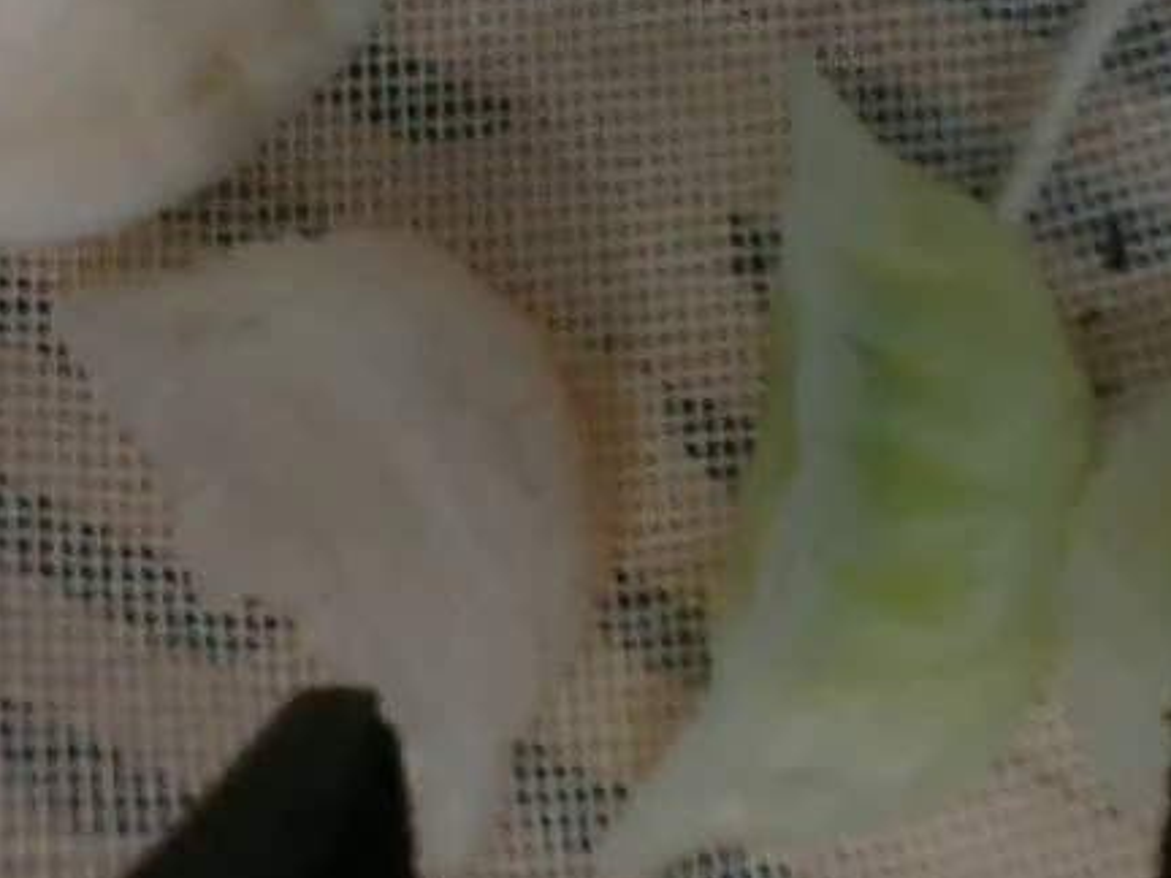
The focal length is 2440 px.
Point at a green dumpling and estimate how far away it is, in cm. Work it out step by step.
Position in the image: (906, 483)
Edges: (806, 847), (969, 195)
Apparent size = √((969 - 806)² + (847 - 195)²) = 672 px
Physical size ≈ 4.7 cm
Depth = focal length · physical size / apparent size = 2440 · 4.7 / 672 = 17.1 cm
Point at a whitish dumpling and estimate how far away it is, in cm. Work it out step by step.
Position in the image: (351, 483)
Edges: (205, 257), (555, 689)
Apparent size = √((555 - 205)² + (689 - 257)²) = 556 px
Physical size ≈ 3.8 cm
Depth = focal length · physical size / apparent size = 2440 · 3.8 / 556 = 16.7 cm
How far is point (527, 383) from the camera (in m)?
0.168
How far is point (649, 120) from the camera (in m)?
0.177
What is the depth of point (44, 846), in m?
0.163
